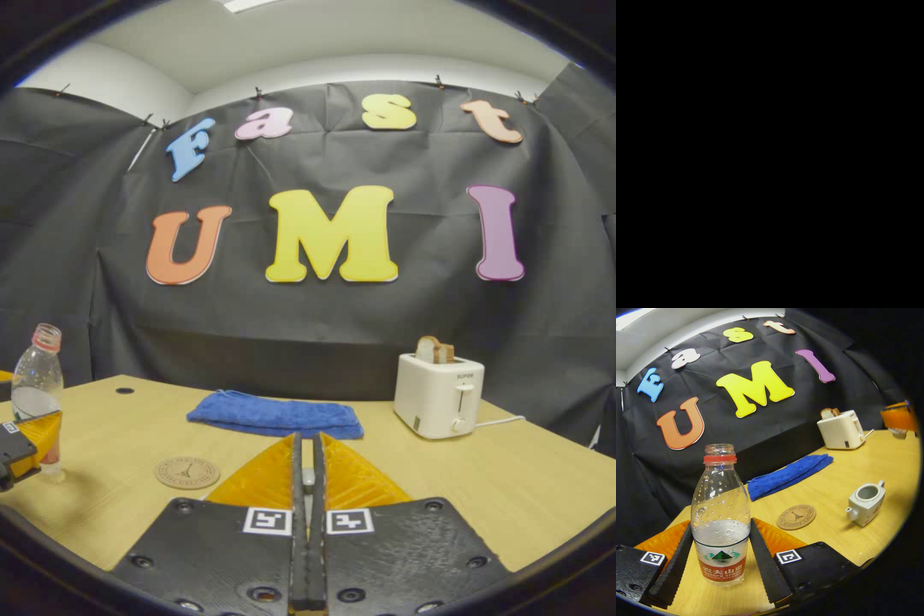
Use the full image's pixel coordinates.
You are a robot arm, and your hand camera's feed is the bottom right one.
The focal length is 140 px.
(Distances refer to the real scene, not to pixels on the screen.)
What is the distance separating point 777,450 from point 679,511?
0.60 metres

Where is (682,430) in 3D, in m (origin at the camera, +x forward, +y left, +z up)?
(0.501, 0.374, 0.166)

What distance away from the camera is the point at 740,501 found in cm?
10.2

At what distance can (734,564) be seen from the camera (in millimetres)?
90

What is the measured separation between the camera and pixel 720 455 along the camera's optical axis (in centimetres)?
9.6

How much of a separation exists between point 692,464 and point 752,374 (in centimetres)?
56.3

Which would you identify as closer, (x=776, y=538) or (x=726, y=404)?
(x=776, y=538)

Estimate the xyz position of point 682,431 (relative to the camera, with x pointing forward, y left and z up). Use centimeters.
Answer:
(50.0, 37.9, 16.2)

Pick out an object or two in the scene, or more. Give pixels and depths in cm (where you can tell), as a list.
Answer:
- coaster [796,516]
- towel [787,475]
- teapot [865,502]
- bottle [719,522]: 8.8 cm

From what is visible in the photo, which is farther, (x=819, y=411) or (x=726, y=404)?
(x=819, y=411)

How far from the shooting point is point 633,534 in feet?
0.99

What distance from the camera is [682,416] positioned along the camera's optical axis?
1.621ft

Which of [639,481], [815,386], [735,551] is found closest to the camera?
[735,551]

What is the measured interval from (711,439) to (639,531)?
0.63 metres

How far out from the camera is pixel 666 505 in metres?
0.52

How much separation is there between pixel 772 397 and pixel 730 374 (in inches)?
9.19

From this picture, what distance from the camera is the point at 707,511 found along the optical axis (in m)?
0.09

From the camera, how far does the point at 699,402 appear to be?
0.50m
